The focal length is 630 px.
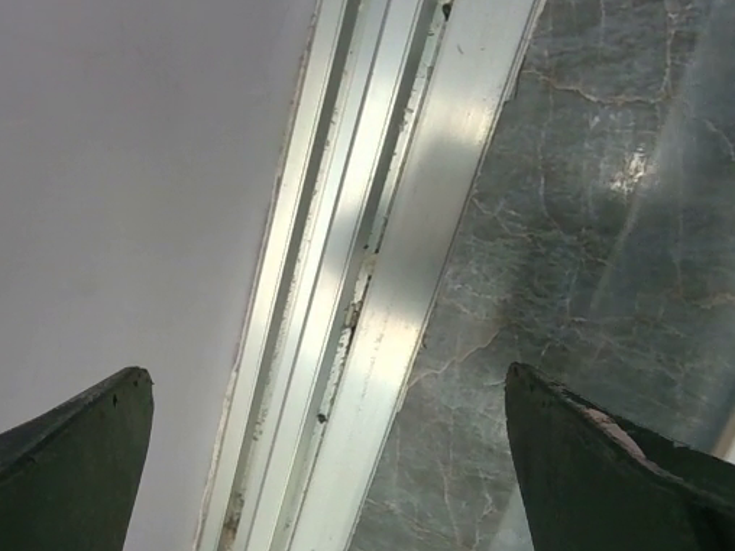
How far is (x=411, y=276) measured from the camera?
17.7 centimetres

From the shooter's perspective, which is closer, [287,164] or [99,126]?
[99,126]

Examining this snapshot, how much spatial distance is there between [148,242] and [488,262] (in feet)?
0.334

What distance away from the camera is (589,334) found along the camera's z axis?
0.489ft

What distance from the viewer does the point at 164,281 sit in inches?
7.98

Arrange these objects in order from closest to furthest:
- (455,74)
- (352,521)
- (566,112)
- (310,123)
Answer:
(566,112), (455,74), (352,521), (310,123)

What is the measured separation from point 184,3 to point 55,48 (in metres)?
0.041

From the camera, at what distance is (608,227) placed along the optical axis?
0.143 m

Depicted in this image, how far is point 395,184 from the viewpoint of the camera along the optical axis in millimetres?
183

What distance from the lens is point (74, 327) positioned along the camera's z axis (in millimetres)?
173

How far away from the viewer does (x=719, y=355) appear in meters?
0.138

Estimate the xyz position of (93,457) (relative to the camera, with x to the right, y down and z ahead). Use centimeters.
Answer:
(-4.9, 3.2, 10.7)

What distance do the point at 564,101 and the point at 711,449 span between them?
8.4 centimetres

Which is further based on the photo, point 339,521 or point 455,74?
point 339,521

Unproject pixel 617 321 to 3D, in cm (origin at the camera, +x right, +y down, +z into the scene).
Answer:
(5.7, 1.1, 14.6)

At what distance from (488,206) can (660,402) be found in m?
0.060

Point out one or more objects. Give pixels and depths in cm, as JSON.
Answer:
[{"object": "aluminium rail", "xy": [405, 243], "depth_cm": 18.0}]

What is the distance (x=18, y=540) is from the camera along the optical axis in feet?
0.266
